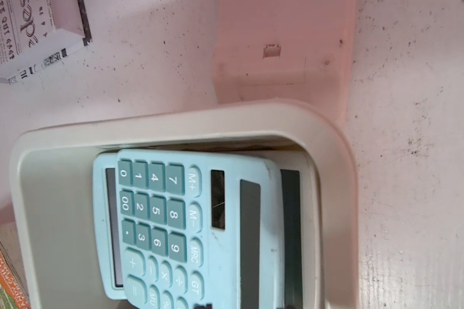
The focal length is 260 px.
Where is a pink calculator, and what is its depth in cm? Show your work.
Location: (286, 24)
Edges: (217, 23), (353, 34)
Span in the image = √((353 − 217)² + (34 − 23)²) = 136 px
Physical span ≈ 12.0 cm
Depth = focal length × physical span ÷ span in the image = 260 × 12.0 ÷ 136 = 22.9 cm
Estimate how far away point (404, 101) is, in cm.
21.1
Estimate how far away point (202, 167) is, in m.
0.156
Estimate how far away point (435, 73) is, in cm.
20.1
